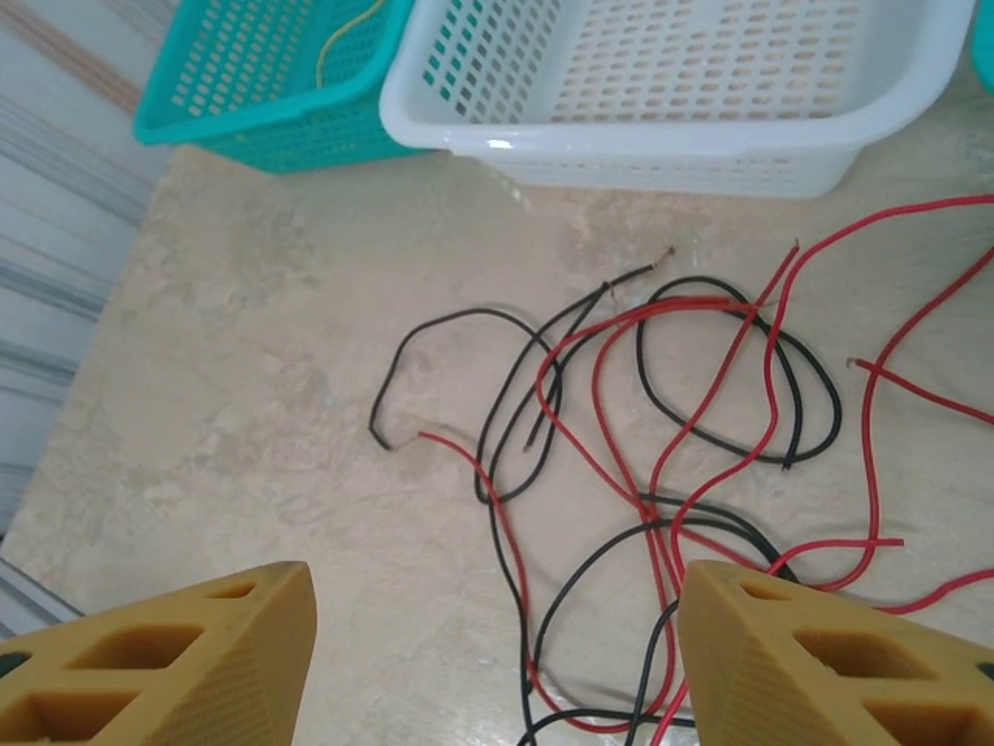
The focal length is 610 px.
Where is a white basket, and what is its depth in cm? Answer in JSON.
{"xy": [719, 97], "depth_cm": 35.6}
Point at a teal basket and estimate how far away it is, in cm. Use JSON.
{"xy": [233, 89], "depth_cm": 52.3}
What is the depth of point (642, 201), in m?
0.368
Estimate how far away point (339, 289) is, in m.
0.463
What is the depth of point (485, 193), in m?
0.425
